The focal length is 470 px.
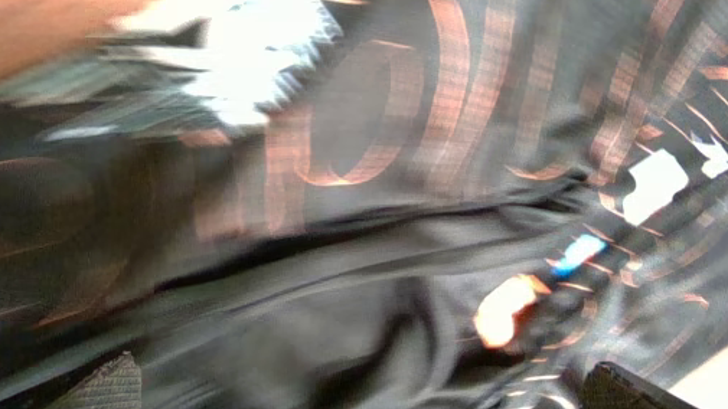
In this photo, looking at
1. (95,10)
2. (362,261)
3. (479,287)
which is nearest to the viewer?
(95,10)

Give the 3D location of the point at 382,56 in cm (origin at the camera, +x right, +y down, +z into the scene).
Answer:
(0.5, -3.9, 12.3)

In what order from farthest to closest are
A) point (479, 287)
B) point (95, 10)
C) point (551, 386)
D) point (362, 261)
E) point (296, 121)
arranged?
1. point (551, 386)
2. point (479, 287)
3. point (362, 261)
4. point (296, 121)
5. point (95, 10)

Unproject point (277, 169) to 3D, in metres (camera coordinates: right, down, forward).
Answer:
(-0.023, -0.009, 0.123)

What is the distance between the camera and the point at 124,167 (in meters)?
0.110

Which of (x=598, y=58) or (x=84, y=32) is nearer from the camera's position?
(x=84, y=32)

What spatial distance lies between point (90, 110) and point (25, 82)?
0.013 metres

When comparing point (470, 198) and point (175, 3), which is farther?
point (470, 198)

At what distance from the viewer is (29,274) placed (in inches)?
4.35

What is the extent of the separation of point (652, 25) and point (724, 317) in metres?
0.168

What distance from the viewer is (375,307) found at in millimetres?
151

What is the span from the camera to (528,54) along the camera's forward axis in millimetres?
138

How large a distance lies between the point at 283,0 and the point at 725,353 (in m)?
0.288

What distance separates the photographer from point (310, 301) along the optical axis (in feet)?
0.464

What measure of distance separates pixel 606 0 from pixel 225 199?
12.7 centimetres

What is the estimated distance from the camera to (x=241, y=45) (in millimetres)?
110

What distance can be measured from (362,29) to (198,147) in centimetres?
5.0

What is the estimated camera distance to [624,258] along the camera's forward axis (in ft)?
0.621

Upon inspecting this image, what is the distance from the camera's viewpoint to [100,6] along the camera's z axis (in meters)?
0.097

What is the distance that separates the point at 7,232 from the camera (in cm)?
10.6

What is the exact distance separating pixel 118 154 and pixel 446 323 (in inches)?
4.52

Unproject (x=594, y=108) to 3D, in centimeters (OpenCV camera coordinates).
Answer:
(7.6, -3.2, 15.5)

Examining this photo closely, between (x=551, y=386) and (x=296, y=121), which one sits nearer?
(x=296, y=121)
